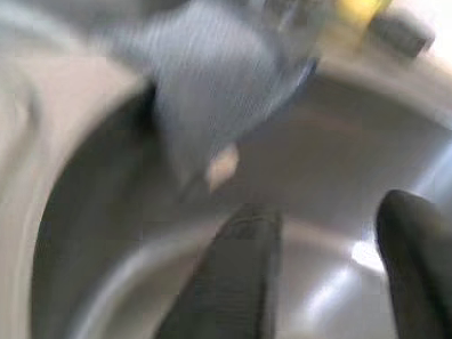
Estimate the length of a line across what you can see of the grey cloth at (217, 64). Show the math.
Actual size ≈ 9.8 cm
Edge pixels: (186, 3), (250, 129)
Size in pixels = √((250 - 186)² + (129 - 3)²) = 141 px
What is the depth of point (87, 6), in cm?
42.6
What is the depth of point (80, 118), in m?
0.189
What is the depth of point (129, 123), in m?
0.223
